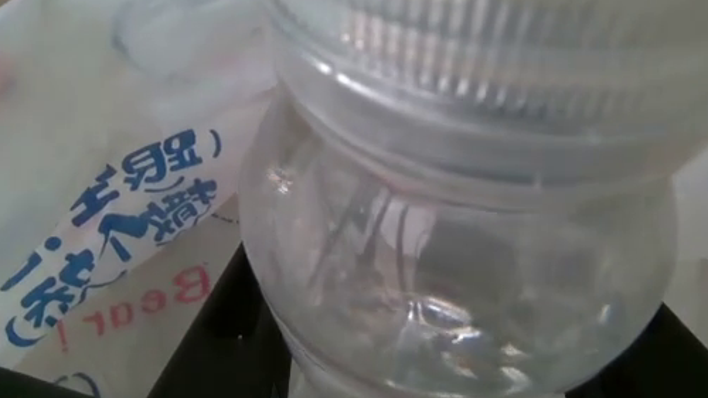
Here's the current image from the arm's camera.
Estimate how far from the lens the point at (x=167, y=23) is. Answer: Around 0.131 m.
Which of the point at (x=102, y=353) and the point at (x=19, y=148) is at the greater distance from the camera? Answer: The point at (x=102, y=353).
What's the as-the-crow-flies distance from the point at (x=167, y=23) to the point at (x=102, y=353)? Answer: Around 0.143 m.
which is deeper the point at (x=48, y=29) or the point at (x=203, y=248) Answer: The point at (x=203, y=248).
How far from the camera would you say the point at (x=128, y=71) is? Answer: Around 0.142 m.
